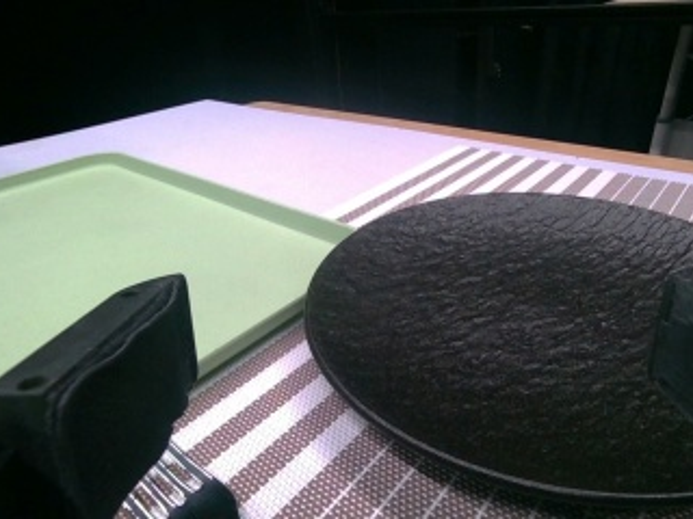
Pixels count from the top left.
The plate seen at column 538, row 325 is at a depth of 200 mm.
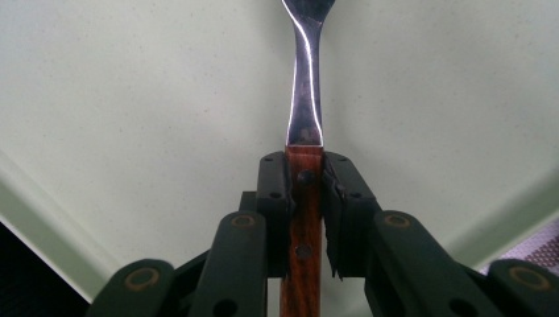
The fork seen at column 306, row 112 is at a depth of 93 mm.
